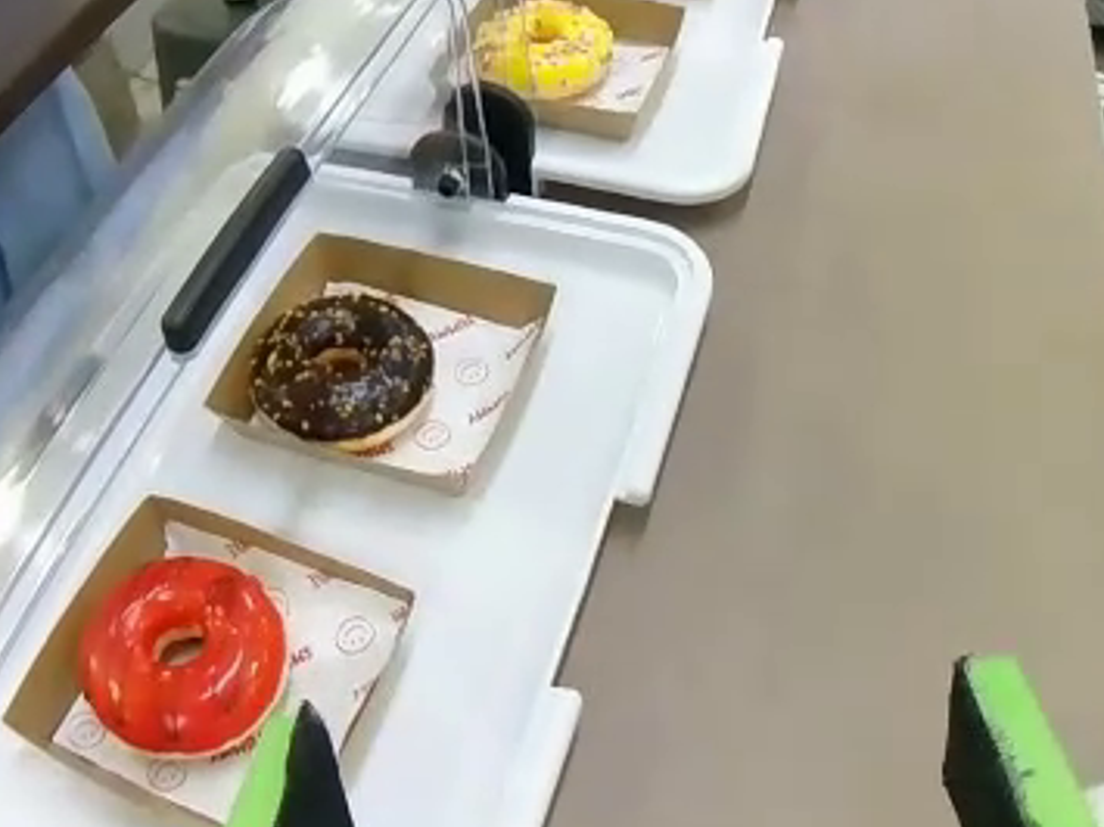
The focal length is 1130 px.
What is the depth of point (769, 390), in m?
0.58
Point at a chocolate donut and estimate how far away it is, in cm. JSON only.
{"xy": [340, 365], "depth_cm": 54.8}
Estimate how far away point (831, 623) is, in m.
0.49
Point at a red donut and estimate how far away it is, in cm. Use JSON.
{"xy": [188, 642], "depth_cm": 46.1}
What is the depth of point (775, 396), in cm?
57.5
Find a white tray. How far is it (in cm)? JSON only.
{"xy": [458, 750], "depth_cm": 44.8}
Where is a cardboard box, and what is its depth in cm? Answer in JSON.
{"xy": [477, 371], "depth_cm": 57.6}
